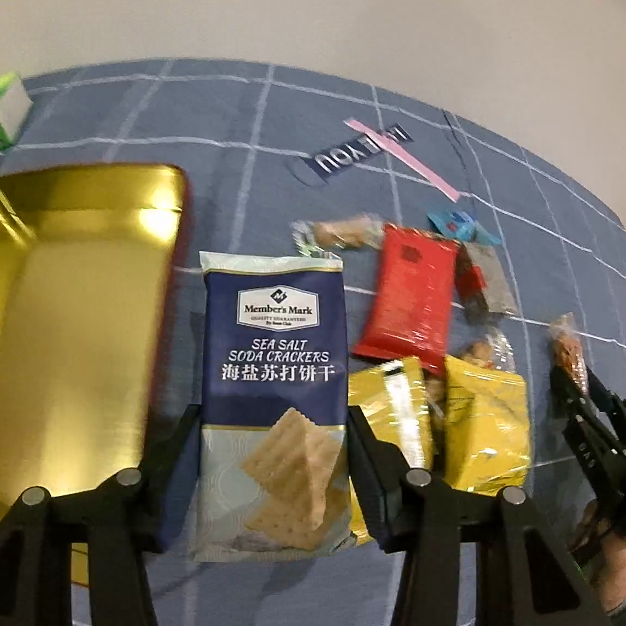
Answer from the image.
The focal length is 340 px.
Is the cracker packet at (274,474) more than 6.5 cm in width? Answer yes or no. no
